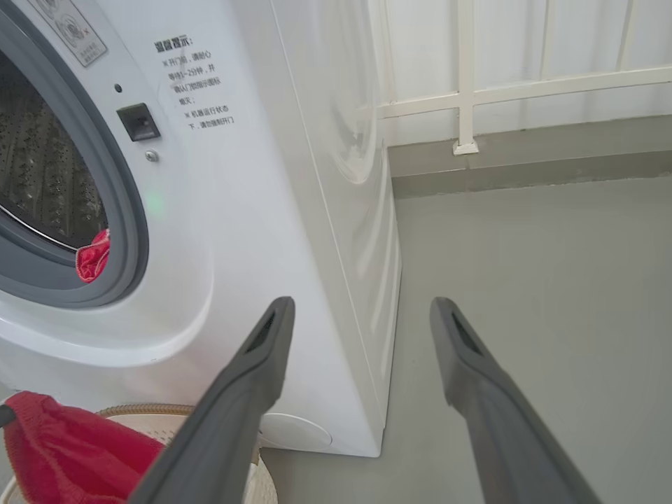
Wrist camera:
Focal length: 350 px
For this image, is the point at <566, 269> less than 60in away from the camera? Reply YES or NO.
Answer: YES
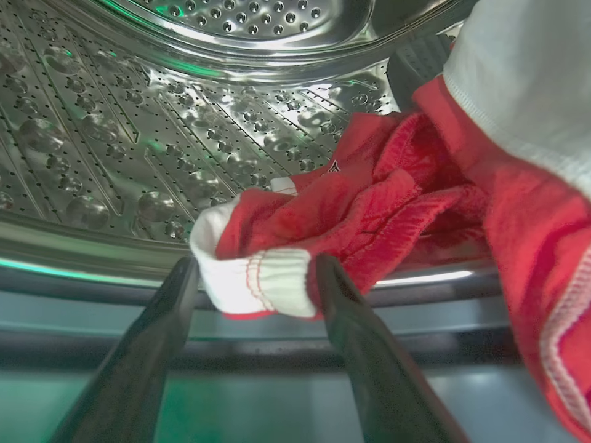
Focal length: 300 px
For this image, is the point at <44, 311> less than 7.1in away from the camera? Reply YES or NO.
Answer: YES
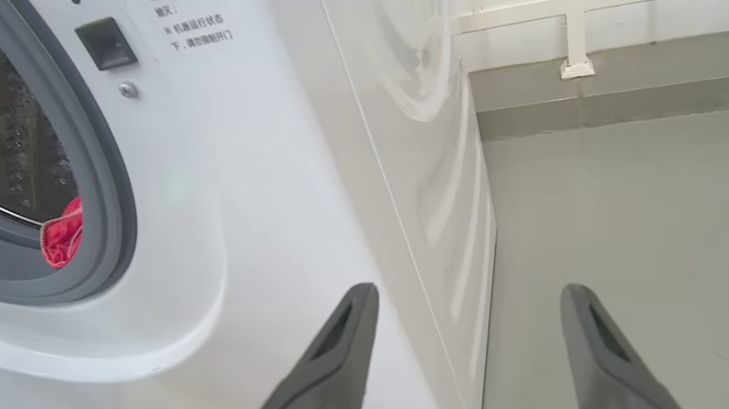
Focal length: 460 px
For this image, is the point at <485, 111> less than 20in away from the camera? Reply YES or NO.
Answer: NO
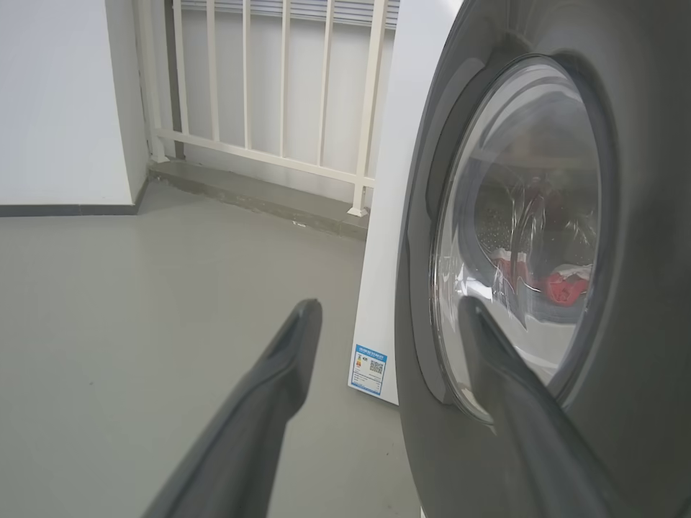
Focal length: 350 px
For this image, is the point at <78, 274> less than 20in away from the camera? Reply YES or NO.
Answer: NO
